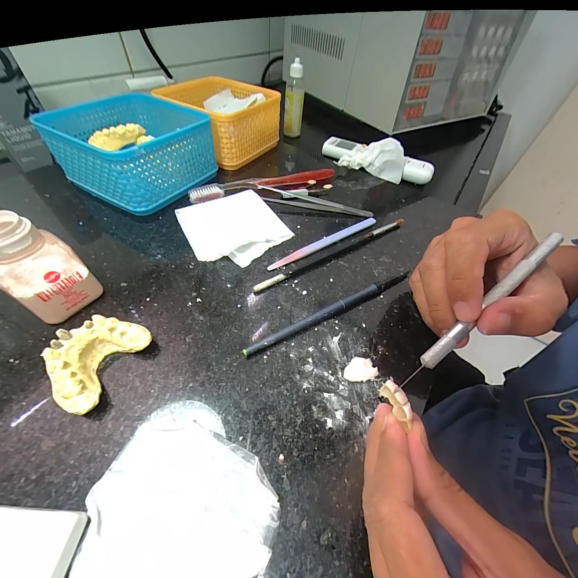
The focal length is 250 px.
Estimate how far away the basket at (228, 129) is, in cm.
35.5
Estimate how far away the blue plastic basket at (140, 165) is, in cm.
28.0
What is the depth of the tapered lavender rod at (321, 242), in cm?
25.1
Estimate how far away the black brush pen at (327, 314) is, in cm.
19.8
